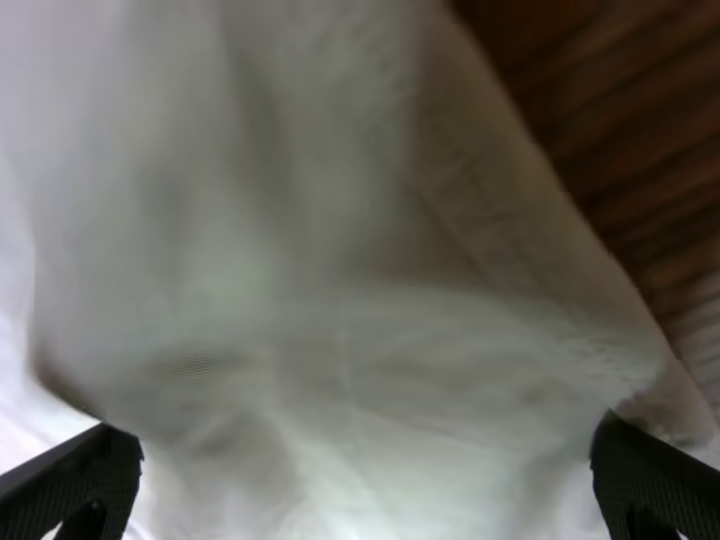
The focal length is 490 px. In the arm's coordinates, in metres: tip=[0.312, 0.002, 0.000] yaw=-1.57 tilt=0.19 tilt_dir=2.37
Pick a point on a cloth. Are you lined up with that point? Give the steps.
Cloth: pixel (341, 345)
Where the gripper would land: (371, 413)
Offset right in the picture ~ -0.006 m
Offset up in the picture ~ 0.018 m
Picture right, in the arm's axes = (cos(yaw), sin(yaw)) = (cos(-1.57), sin(-1.57)) = (0.001, -1.000)
Picture up, in the arm's axes = (-sin(yaw), cos(yaw)) = (1.000, 0.001)
Move = offset right * picture right + offset up * picture up = -0.006 * (0.001, -1.000) + 0.018 * (1.000, 0.001) = (0.018, 0.006) m
Goal = tip + move = (0.312, 0.002) + (0.018, 0.006) = (0.330, 0.008) m
Distance to move = sqrt(0.018**2 + 0.006**2) = 0.019 m
Lined up (within 0.02 m)? 0.019 < 0.02, so yes
